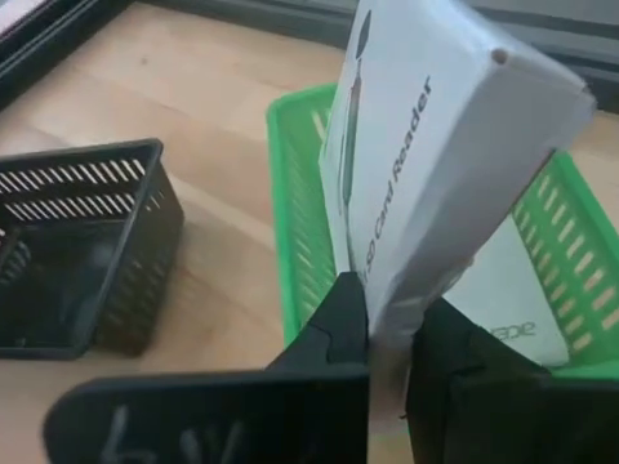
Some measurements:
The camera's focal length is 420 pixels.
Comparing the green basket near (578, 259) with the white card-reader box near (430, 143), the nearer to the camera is the white card-reader box.
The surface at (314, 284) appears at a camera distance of 17.0 cm.
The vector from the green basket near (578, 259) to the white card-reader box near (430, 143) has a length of 11.3 cm.
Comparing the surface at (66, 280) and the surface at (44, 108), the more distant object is the surface at (44, 108).
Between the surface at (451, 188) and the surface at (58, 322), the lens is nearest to the surface at (451, 188).
